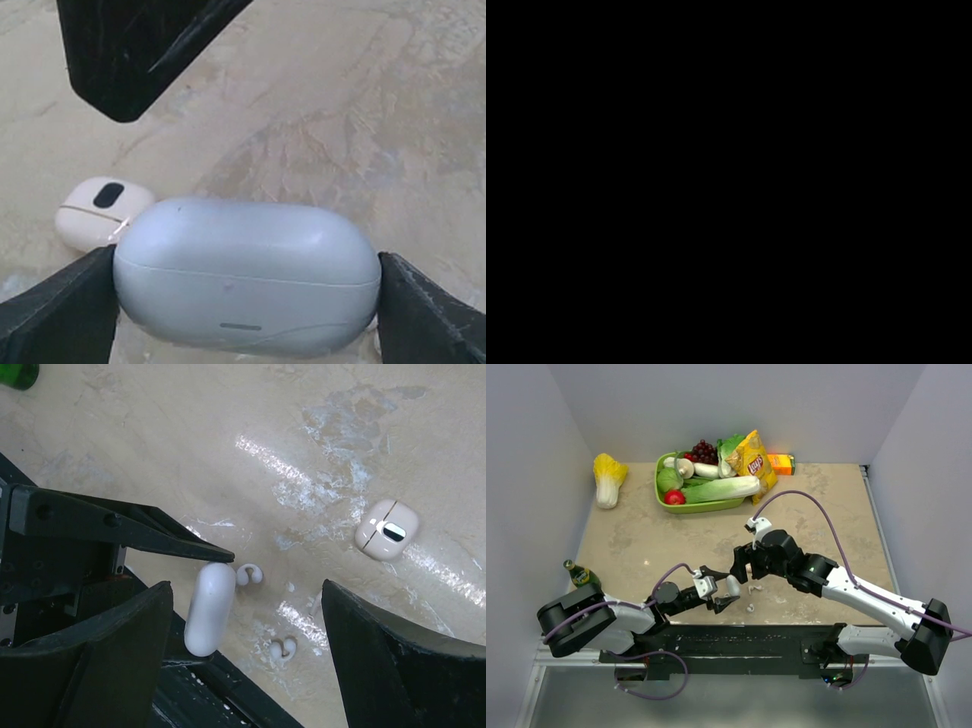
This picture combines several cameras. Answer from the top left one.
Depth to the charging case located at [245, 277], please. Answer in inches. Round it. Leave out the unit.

5

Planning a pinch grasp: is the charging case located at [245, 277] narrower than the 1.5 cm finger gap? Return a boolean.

false

